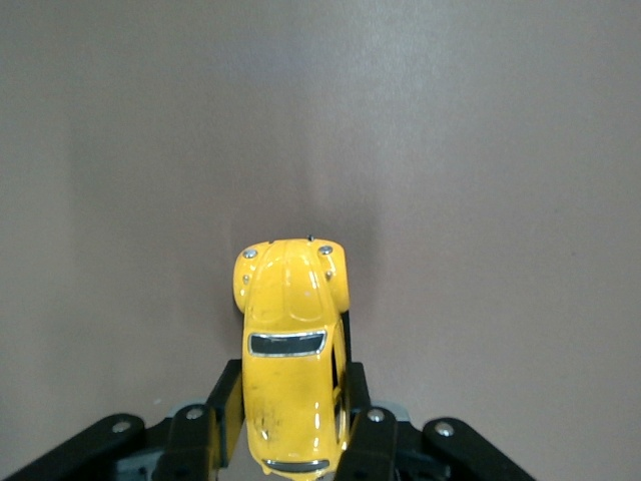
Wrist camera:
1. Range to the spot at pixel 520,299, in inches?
It's roughly 7.2 inches from the lens.
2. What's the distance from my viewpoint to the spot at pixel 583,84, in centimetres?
I'd say 17.9 centimetres.
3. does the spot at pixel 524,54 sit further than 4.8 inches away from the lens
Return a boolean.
True
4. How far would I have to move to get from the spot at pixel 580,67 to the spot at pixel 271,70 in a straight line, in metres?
About 0.143 metres apart.
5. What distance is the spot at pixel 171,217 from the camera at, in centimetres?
Around 17.7 centimetres.
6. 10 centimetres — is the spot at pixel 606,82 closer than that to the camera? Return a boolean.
False
